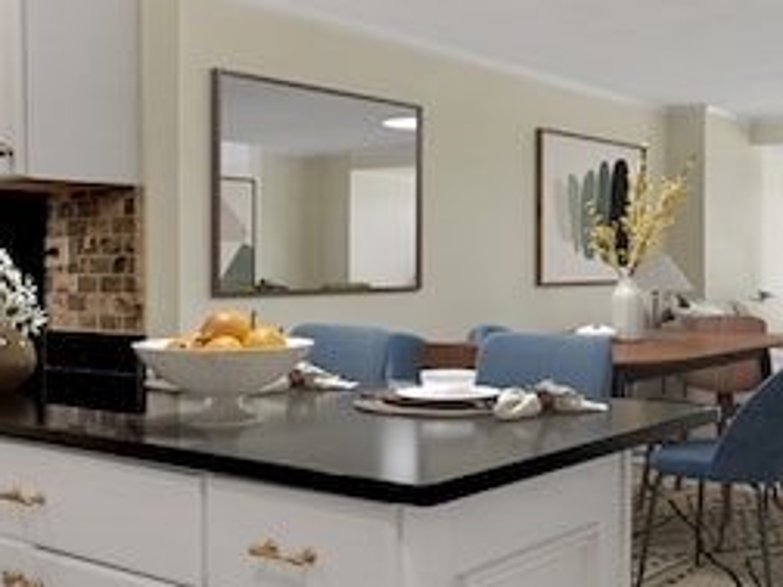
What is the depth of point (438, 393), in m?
2.154
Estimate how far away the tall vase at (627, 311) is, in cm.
498.4
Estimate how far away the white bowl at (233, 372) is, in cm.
211.3
